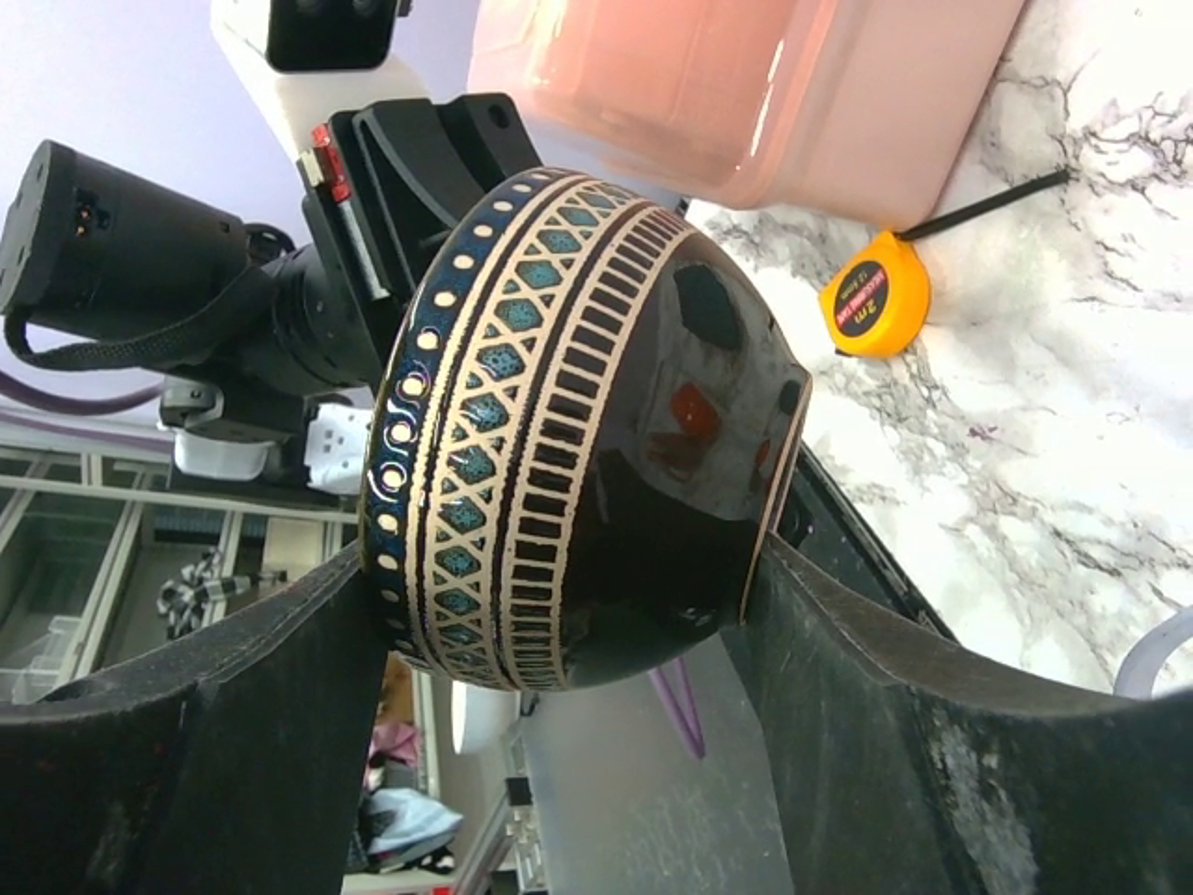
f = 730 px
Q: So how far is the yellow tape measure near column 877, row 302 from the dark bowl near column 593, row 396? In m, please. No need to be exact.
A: approx. 0.30 meters
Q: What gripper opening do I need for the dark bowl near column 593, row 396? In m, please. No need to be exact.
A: approx. 0.07 meters
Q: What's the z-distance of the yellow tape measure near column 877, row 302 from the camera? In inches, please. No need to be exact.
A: approx. 14 inches
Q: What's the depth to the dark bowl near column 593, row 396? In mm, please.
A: approx. 110 millimeters
